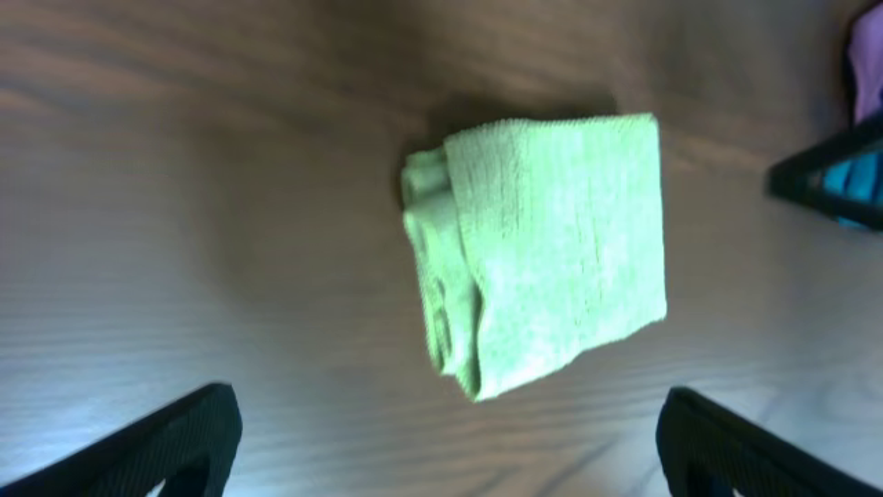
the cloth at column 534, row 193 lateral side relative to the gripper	right
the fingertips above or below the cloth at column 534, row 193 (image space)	below
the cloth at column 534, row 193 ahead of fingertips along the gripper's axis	13cm
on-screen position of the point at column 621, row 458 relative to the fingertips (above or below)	below
